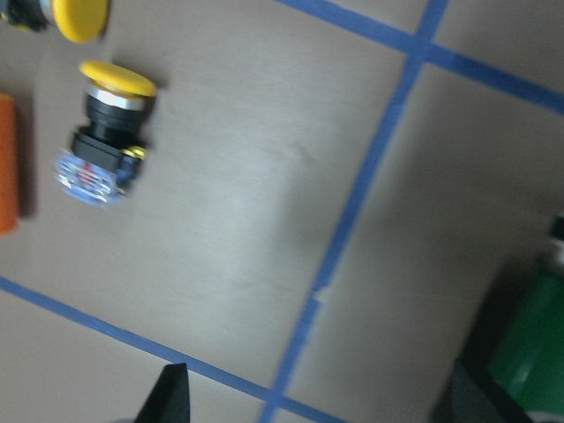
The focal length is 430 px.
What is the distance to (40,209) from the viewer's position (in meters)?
0.290

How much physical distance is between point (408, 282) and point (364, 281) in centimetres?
2.7

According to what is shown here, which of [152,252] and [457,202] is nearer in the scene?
[457,202]

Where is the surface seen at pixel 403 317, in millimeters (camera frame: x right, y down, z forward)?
(77, 67, 273)

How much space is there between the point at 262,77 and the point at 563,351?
20.5 cm

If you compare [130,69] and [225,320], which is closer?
[130,69]

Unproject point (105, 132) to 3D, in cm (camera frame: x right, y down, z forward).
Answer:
(-9.9, -4.5, 24.4)

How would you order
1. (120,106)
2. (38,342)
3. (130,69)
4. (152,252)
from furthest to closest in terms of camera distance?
(38,342)
(152,252)
(130,69)
(120,106)

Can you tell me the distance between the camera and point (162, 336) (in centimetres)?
30.0

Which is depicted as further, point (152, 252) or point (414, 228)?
point (152, 252)

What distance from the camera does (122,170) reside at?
257 millimetres

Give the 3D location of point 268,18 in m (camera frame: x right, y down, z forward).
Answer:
(-0.008, -0.109, 0.246)

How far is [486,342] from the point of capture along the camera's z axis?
10.54 inches

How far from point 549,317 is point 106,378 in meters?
0.284

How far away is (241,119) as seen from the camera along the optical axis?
260 millimetres

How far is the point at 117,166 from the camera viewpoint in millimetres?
249

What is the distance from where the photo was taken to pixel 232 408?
305 millimetres

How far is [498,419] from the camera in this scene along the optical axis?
0.112m

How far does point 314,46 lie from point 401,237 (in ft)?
0.404

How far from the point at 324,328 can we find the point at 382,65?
0.165 m

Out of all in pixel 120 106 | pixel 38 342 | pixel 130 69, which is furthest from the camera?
pixel 38 342

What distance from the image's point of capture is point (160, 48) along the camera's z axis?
0.257 metres

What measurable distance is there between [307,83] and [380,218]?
9.1 centimetres
